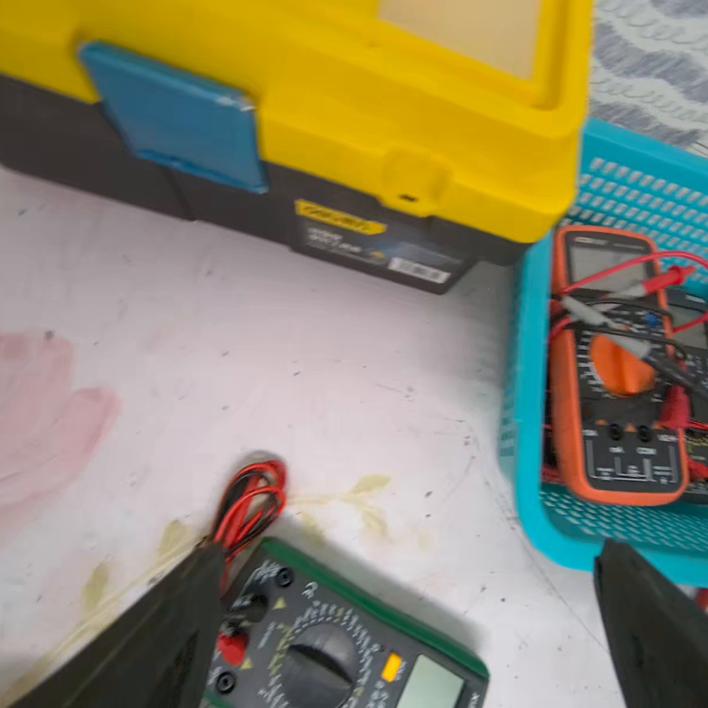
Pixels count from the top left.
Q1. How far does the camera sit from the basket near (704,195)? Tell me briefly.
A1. That's 29.3cm.

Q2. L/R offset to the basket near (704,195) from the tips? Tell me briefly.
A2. Roughly 21.6cm to the right.

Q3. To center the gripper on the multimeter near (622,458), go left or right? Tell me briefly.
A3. Hmm, right.

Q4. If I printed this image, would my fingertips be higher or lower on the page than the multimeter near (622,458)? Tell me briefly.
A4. In the image, the fingertips appear lower than the multimeter near (622,458).

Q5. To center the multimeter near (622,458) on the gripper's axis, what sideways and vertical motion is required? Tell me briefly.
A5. Move 12.2cm to the right and 7.2cm down.

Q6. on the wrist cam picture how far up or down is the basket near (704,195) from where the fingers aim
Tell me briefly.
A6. 4.8cm up in the wrist view.

